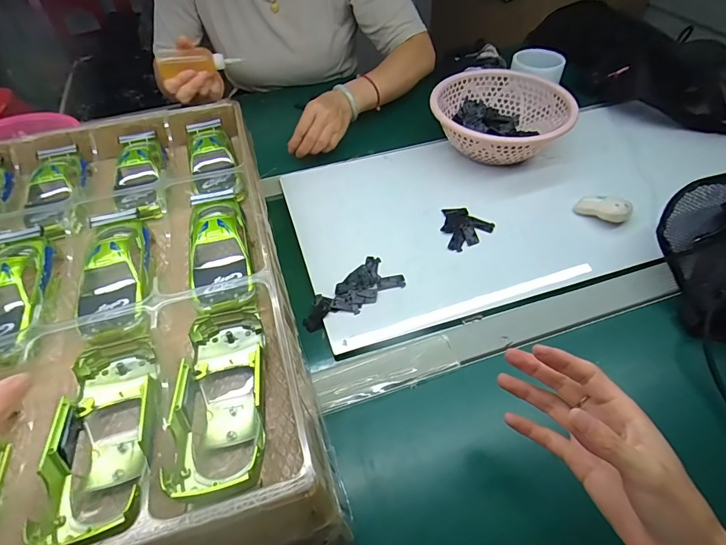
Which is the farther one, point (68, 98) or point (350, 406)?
point (68, 98)

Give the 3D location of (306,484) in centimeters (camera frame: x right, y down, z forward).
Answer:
(-2.8, 10.6, 20.8)

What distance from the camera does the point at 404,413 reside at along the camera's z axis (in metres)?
0.39

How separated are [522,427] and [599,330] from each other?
23.7 cm

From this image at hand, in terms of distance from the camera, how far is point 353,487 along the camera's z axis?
355mm

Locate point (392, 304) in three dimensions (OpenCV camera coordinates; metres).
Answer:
(0.034, 0.037, 0.478)

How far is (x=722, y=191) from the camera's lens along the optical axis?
1.713 feet

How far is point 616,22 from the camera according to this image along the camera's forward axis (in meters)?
0.74

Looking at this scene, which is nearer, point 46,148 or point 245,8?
point 46,148

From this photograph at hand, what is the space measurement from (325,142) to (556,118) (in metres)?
0.36

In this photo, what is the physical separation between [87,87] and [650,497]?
207.3cm

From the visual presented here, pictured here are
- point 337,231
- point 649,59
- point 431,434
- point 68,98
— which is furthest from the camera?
point 68,98

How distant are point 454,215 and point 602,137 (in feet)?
1.17

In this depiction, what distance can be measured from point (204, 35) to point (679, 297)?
88.5cm

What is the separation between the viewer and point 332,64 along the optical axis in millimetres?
816

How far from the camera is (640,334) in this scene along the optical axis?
45.6cm

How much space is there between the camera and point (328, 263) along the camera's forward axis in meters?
0.51

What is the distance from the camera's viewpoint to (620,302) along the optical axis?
0.50m

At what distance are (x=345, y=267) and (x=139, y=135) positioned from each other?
287mm

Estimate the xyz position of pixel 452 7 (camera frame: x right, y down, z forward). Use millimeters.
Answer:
(269, -794, 1244)

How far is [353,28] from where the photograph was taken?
0.79 m

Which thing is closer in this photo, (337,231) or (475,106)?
(337,231)

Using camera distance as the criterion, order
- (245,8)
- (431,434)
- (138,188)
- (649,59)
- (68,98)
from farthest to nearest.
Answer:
(68,98), (245,8), (649,59), (138,188), (431,434)
